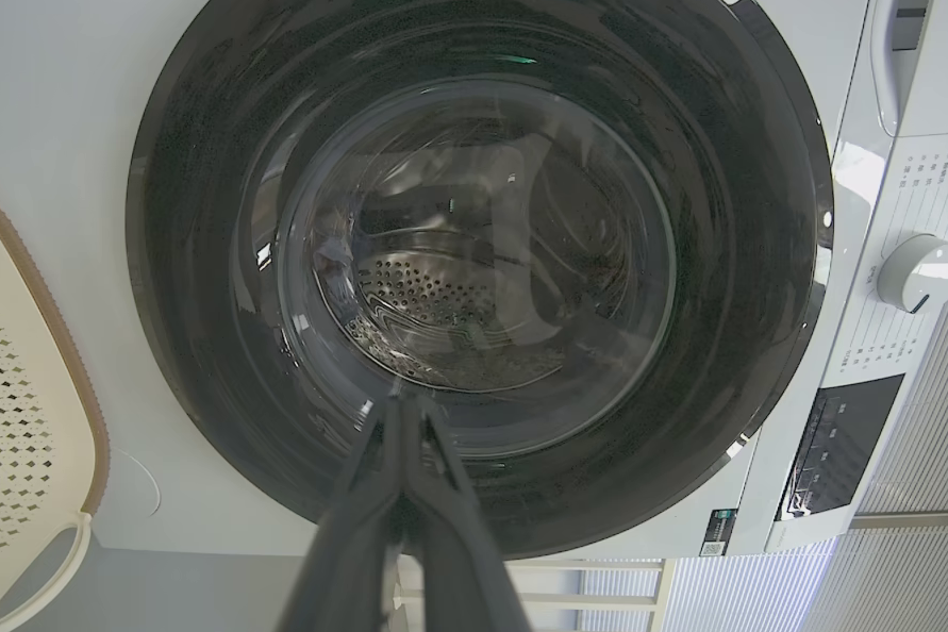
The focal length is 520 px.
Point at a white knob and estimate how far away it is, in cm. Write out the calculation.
Pixel: (920, 273)
Endpoints: (903, 310), (936, 239)
Apparent span = sqrt((936 - 903)^2 + (310 - 239)^2) = 78 px
True span ≈ 4.8 cm
Distance from the camera = focal length * true span / apparent span = 520 * 4.8 / 78 = 32.0 cm
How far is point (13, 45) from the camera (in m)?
0.321
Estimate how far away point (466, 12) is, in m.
0.279
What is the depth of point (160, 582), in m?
0.703
